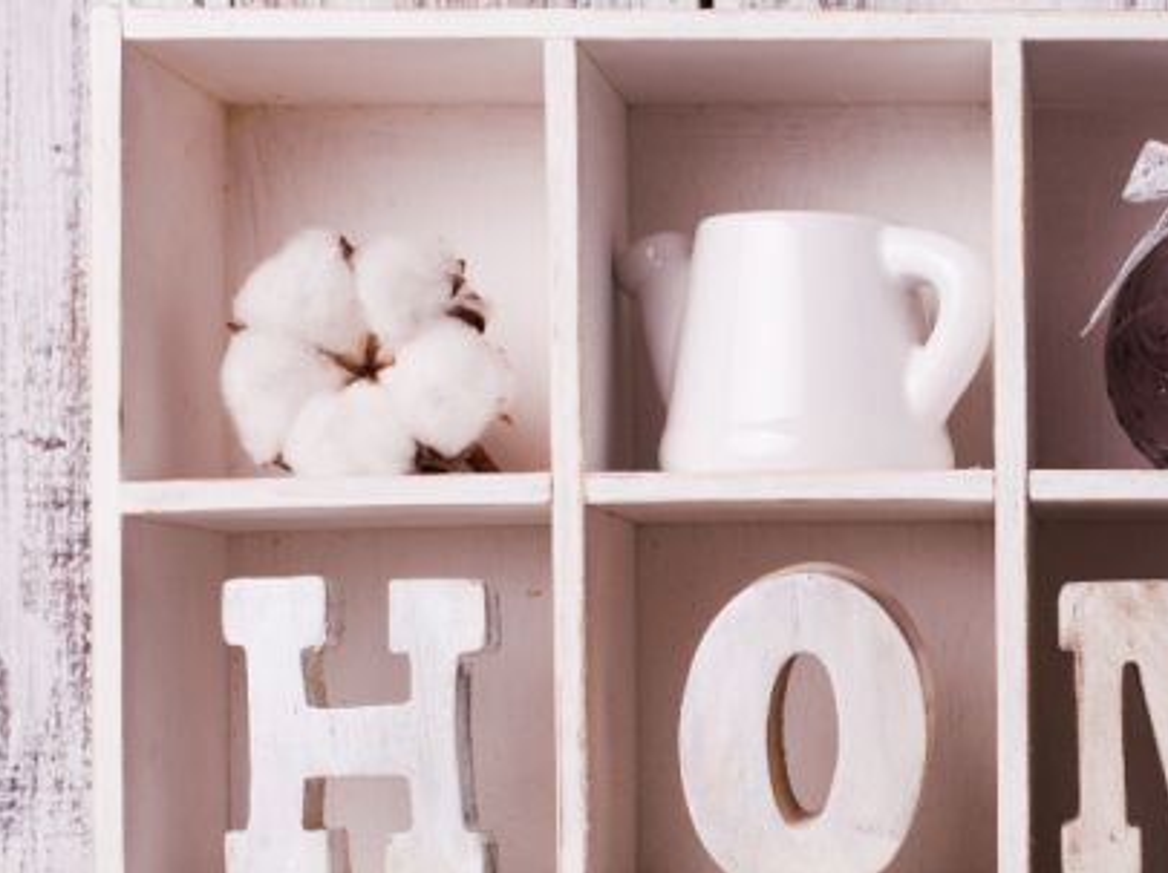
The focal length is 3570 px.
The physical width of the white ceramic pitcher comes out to 0.077 metres.
